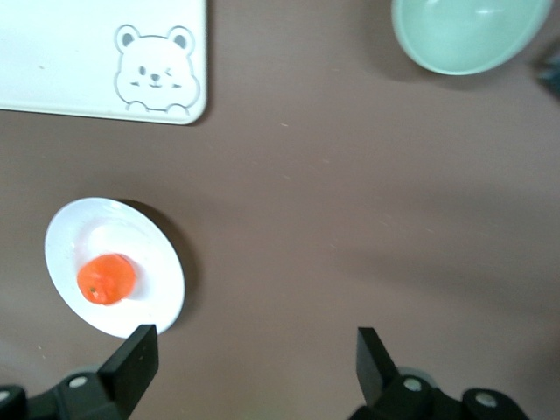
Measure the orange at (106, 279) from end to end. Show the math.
Real size ~ 6.8 cm
Edge pixels: (96, 258), (118, 301)
Apparent size = sqrt((118 - 96)**2 + (301 - 258)**2) = 48 px
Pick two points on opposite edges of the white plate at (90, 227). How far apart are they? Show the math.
Real size ~ 22.8 cm
Edge pixels: (58, 211), (171, 324)
Apparent size = sqrt((171 - 58)**2 + (324 - 211)**2) = 160 px
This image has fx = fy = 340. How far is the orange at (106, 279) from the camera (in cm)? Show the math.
Distance = focal length * real size / apparent size = 340 * 6.8 / 48 = 48.2 cm
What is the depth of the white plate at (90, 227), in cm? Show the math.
Distance = focal length * real size / apparent size = 340 * 22.8 / 160 = 48.5 cm
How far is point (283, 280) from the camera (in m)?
0.471
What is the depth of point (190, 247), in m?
0.488
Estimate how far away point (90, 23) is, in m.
0.416
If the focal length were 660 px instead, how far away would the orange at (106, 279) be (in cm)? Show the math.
Distance = focal length * real size / apparent size = 660 * 6.8 / 48 = 93.5 cm
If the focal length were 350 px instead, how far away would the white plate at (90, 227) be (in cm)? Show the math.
Distance = focal length * real size / apparent size = 350 * 22.8 / 160 = 49.9 cm
